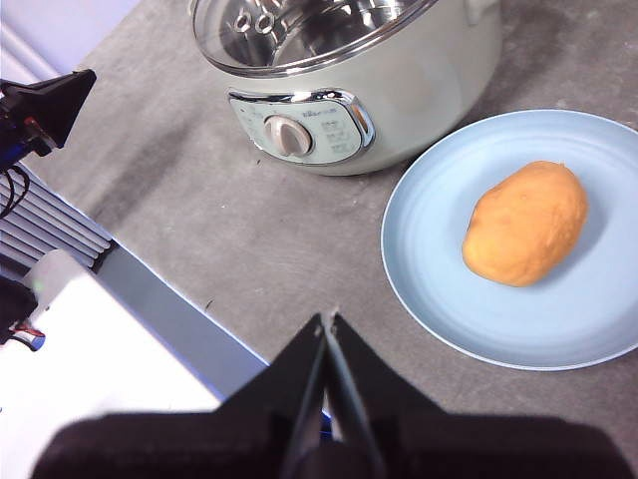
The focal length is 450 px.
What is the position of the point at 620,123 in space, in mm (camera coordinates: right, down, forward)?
(224, -87, 344)

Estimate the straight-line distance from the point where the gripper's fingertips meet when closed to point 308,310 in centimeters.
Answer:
23.4

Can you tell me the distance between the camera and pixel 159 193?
0.509 m

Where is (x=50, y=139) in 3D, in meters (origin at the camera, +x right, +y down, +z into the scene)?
(-0.257, -0.092, 0.419)

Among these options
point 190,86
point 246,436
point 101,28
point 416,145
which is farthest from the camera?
point 101,28

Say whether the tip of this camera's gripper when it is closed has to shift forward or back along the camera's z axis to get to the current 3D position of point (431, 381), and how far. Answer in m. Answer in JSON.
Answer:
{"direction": "forward", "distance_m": 0.170}

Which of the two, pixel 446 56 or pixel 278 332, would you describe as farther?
pixel 278 332

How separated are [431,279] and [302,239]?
125 mm

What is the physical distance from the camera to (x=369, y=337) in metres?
0.335

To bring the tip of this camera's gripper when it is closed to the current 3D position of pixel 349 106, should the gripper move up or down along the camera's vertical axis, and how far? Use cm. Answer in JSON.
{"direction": "up", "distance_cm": 11.9}

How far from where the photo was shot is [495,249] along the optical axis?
0.904 ft

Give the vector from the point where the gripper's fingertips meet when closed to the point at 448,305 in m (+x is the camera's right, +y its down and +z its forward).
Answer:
(0.086, 0.022, 0.186)

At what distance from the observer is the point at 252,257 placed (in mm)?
413

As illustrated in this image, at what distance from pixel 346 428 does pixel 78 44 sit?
154.4cm

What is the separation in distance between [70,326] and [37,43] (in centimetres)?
115.9

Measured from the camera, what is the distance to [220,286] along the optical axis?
1.346 ft

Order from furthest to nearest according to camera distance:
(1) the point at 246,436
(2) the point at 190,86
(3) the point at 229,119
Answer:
(2) the point at 190,86, (3) the point at 229,119, (1) the point at 246,436

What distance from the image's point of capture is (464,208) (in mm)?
354

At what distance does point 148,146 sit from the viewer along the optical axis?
1.842 ft

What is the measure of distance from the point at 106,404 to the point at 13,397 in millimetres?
123

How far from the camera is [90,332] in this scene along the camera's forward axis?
1.449ft

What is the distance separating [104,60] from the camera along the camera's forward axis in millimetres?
723

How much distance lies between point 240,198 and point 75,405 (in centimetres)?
24.2

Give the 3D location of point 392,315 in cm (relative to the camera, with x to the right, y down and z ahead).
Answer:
(4.9, 5.8, 33.6)

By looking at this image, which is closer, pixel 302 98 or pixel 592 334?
pixel 592 334

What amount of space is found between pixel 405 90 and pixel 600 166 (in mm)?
152
